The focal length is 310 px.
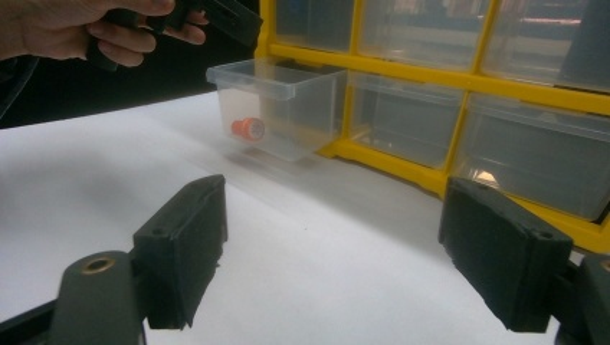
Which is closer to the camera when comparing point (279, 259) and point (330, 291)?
point (330, 291)

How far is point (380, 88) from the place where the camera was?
0.307 metres

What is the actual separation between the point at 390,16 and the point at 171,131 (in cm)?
31.2

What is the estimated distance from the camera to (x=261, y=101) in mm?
308

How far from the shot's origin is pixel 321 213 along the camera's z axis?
0.929 ft

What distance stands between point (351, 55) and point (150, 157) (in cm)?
25.5

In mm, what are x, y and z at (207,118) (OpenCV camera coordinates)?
(-147, -84, 480)

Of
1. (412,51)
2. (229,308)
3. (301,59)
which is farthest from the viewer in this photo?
(301,59)

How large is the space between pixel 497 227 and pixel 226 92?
0.308 meters

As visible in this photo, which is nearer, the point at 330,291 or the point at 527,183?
the point at 330,291

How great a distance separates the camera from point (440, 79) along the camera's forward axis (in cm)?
27.0

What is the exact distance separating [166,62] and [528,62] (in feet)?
1.758

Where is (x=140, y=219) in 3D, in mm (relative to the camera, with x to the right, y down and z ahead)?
(-141, 40, 268)

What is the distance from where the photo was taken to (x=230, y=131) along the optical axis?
360mm

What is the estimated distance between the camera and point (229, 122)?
355 millimetres

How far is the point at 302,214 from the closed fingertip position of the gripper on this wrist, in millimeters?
171

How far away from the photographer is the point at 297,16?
362 mm

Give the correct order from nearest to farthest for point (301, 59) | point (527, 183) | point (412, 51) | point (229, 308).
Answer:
point (229, 308), point (527, 183), point (412, 51), point (301, 59)

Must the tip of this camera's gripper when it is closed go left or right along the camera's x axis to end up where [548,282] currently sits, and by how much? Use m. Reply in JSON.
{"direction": "right", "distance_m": 0.044}

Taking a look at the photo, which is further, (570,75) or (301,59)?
(301,59)

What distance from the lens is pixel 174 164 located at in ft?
1.158

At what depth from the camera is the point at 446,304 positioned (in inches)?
7.98

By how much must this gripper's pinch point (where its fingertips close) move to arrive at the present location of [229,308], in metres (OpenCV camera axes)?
(-0.056, 0.076, 0.083)

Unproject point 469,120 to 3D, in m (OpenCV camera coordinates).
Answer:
(0.146, -0.047, 0.272)

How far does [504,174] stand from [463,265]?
8.91 inches

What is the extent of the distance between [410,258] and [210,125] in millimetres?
334

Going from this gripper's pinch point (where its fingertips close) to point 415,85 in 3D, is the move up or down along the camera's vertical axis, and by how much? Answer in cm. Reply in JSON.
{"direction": "up", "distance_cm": 9.0}
